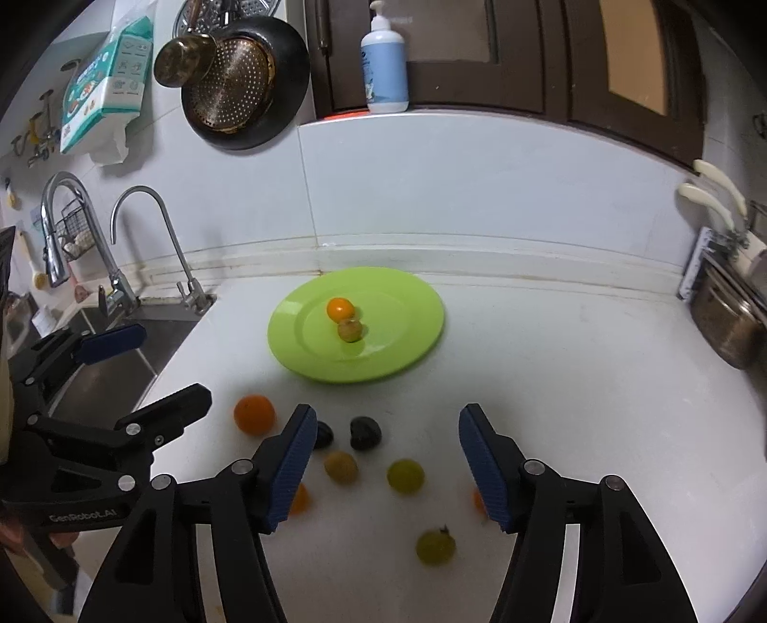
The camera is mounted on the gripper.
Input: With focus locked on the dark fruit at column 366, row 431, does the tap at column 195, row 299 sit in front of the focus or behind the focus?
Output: behind the focus
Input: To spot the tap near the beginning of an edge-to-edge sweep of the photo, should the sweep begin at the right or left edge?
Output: left
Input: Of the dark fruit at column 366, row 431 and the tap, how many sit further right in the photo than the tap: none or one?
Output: one
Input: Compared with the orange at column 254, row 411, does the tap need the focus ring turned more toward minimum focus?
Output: no
